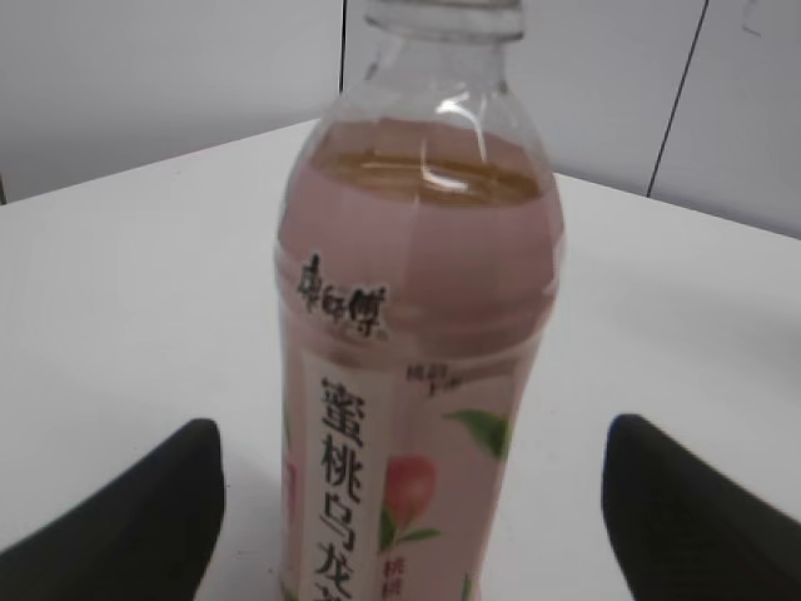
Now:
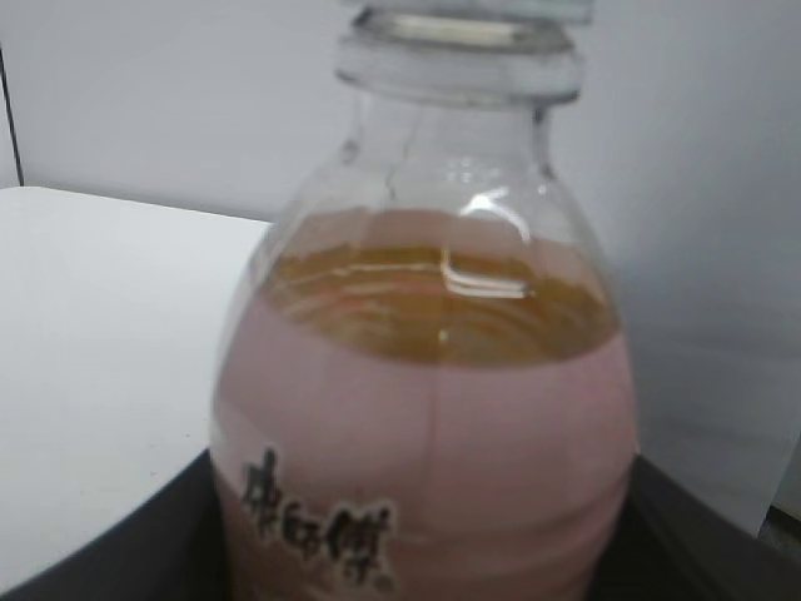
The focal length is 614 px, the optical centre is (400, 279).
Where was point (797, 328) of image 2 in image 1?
out of view
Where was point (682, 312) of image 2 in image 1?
out of view
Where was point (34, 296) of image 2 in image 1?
hidden
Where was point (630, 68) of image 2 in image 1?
out of view
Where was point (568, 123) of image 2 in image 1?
out of view
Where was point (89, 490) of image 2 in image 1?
hidden
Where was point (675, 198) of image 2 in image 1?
out of view
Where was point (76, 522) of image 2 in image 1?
hidden
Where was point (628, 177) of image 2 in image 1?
out of view
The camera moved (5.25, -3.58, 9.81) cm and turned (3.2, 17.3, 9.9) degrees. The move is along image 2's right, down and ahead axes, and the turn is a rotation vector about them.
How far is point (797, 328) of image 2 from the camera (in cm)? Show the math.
In image 1: out of view, so can't triangulate
Estimated depth ~ 49.6 cm
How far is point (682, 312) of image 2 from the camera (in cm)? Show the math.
In image 1: out of view, so can't triangulate
Estimated depth ~ 51.6 cm
